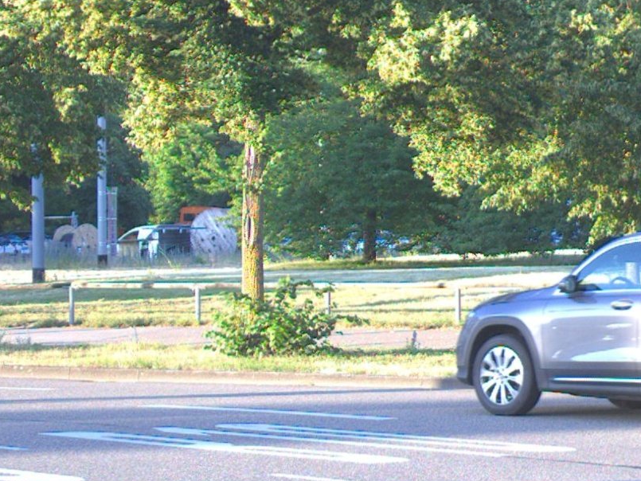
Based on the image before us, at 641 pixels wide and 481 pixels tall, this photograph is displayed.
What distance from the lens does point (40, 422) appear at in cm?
2299

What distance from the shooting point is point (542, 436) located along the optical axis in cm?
2114

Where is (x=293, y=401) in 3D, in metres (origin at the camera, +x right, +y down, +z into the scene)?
(-0.25, 1.49, 25.40)

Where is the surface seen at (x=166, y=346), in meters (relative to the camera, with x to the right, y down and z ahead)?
(-2.03, 1.39, 36.20)

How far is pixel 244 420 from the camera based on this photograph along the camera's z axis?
2300cm

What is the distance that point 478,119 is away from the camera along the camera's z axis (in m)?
34.3

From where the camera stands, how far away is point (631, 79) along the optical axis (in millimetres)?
38294

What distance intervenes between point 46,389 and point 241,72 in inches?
271

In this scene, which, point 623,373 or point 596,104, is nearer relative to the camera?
point 623,373

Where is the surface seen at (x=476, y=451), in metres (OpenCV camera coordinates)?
(1.12, 1.51, 19.53)

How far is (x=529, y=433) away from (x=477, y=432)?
418mm

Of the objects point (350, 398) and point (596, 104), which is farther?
point (596, 104)

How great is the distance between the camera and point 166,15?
33.6m

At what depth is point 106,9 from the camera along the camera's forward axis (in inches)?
1362

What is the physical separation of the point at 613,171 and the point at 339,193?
4072 cm

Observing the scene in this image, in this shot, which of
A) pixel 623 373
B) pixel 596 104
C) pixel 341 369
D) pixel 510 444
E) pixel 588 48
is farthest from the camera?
pixel 596 104

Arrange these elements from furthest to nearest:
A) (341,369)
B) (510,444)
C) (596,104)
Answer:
1. (596,104)
2. (341,369)
3. (510,444)

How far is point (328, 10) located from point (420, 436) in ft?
37.9

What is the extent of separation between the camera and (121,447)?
20.0 meters

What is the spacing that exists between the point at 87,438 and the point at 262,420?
245 cm

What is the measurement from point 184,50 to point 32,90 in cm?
1174

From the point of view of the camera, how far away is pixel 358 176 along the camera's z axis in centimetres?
7774

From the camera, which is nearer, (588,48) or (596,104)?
(588,48)
